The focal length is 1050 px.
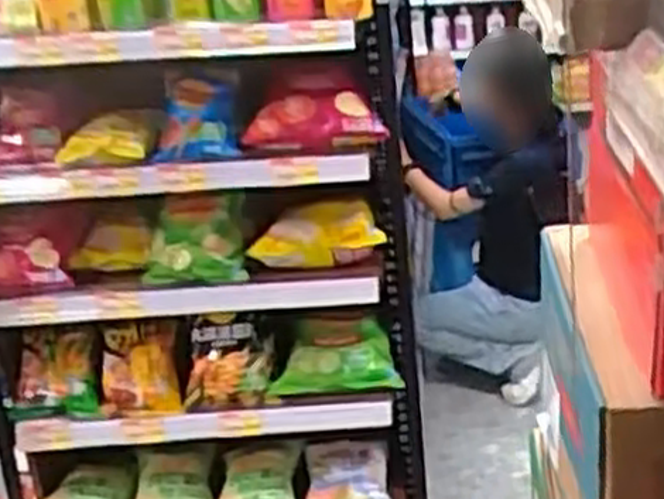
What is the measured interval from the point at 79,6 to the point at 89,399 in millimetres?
610

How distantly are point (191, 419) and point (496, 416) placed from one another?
134.4 cm

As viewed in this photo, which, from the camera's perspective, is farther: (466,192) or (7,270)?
(466,192)

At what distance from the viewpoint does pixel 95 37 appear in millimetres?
1534

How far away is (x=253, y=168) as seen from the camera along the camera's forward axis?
1.552 m

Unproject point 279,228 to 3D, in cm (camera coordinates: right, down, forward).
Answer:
(-7.8, -3.1, 159.6)

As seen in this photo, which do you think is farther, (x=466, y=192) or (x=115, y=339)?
(x=466, y=192)

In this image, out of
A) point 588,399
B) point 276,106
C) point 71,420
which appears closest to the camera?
point 588,399

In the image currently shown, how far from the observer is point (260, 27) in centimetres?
148.3

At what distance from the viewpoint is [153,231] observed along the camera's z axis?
5.318 ft

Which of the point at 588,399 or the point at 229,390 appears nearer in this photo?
the point at 588,399

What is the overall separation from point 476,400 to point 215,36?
5.635 feet

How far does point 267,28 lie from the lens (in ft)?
4.835

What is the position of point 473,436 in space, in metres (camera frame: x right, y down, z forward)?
(0.373, 0.492, 2.730)

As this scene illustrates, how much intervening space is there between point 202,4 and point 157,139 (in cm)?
21.3

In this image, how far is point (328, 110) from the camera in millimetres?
1542

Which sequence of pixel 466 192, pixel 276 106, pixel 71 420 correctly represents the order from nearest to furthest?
1. pixel 276 106
2. pixel 71 420
3. pixel 466 192

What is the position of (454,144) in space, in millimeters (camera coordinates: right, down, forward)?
(333, -284, 2851)

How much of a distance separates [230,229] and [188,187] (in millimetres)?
119

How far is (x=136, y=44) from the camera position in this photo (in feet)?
4.988

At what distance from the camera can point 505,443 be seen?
8.687 feet

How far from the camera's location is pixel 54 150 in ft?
5.179

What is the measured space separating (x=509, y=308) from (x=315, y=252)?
4.368ft
